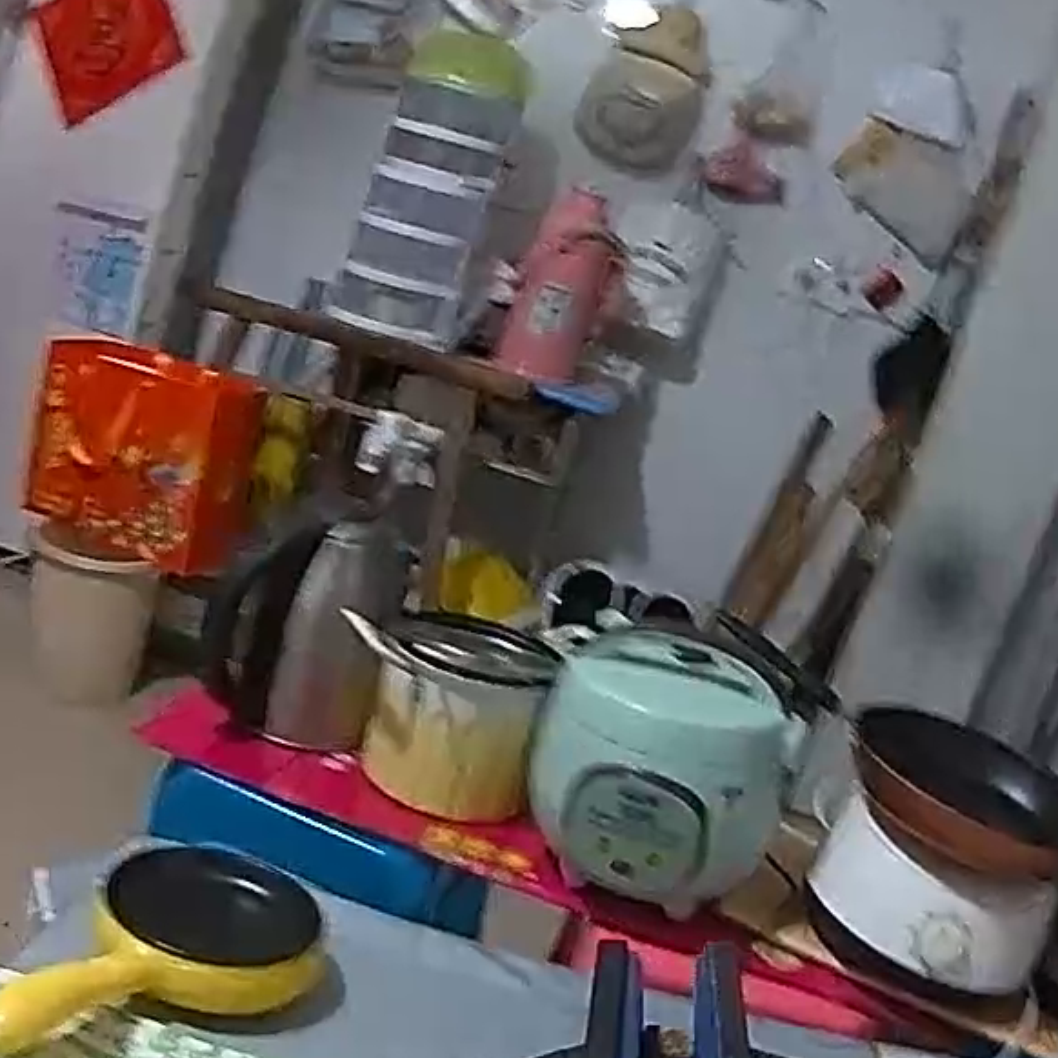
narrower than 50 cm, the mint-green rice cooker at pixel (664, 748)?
Yes
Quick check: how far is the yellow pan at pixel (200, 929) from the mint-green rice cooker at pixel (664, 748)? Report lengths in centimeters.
Around 38.4 cm
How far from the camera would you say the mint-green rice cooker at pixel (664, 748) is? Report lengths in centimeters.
Around 87.3 cm
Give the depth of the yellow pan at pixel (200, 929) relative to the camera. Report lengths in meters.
Around 0.638 m
